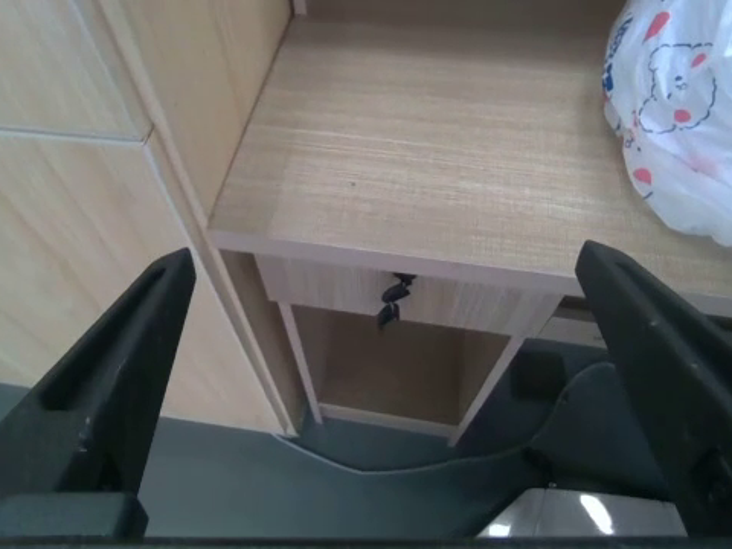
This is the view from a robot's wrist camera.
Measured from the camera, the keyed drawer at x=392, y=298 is 428 mm away.
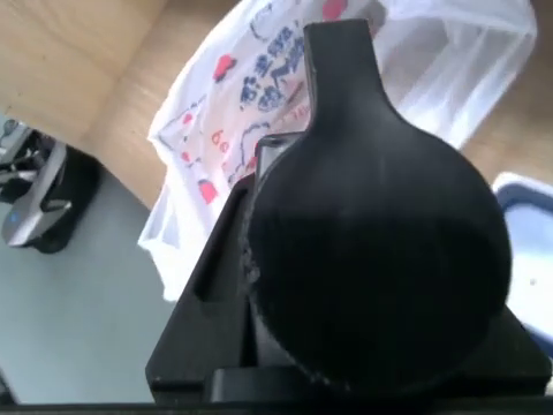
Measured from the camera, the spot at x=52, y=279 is 1648 mm away.
